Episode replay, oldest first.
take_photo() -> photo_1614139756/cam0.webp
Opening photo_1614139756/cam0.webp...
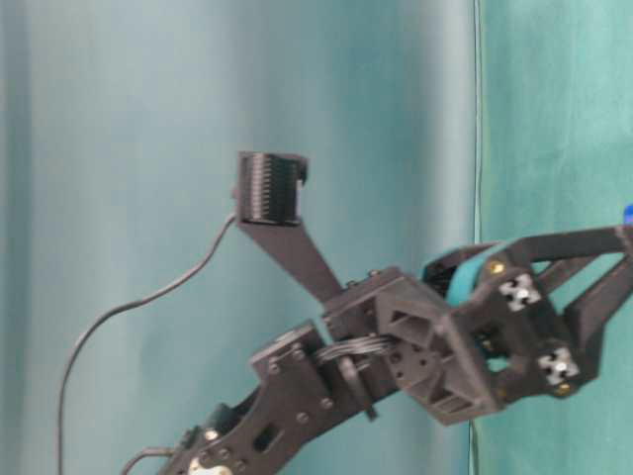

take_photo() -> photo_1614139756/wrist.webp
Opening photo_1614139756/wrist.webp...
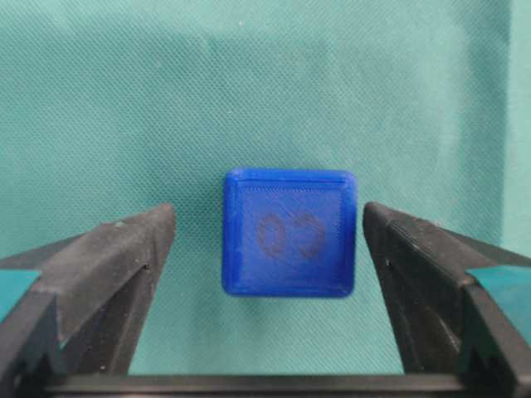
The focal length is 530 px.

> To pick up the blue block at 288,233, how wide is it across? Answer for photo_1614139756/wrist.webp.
4 centimetres
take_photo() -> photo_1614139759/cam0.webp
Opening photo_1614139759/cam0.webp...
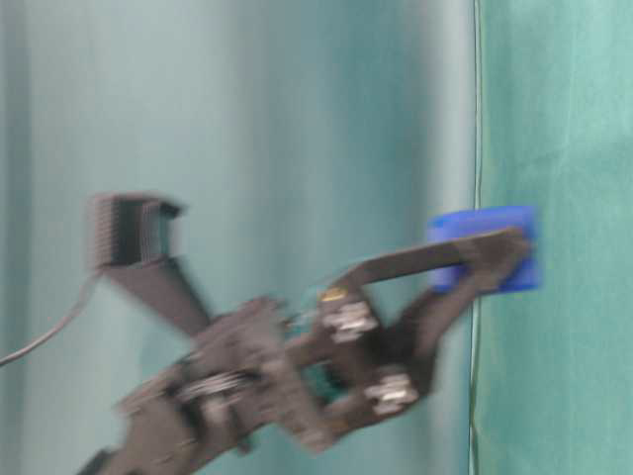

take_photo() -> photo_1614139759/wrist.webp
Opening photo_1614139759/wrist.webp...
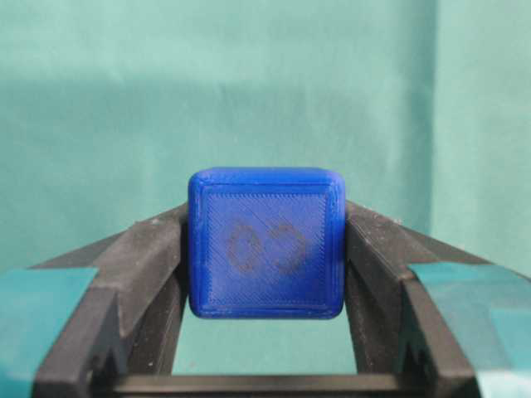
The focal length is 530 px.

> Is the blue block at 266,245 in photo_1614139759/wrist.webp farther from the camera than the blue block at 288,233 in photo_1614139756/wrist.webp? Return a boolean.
false
